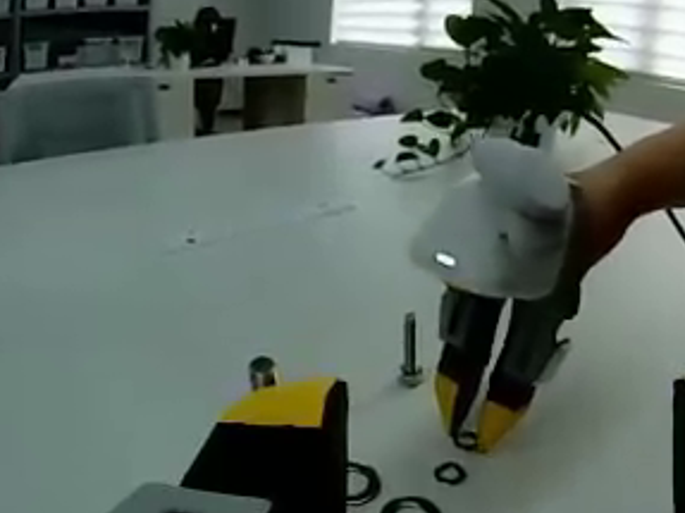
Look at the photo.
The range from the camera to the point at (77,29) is 149.7 inches.
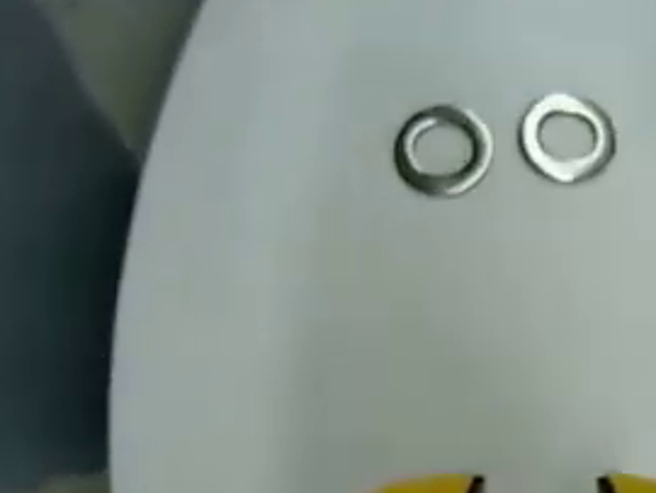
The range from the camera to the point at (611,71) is 6.6 inches.
